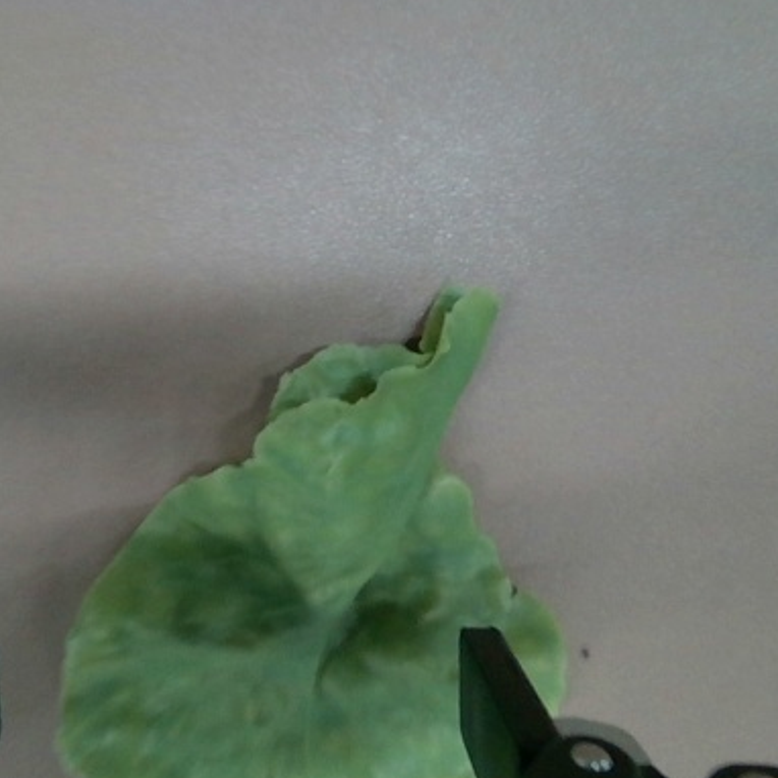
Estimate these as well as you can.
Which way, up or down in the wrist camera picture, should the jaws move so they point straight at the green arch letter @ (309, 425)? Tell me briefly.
I don't see a green arch letter.
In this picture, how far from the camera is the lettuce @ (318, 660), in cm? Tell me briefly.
18.9 centimeters from the camera.
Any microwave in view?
No.
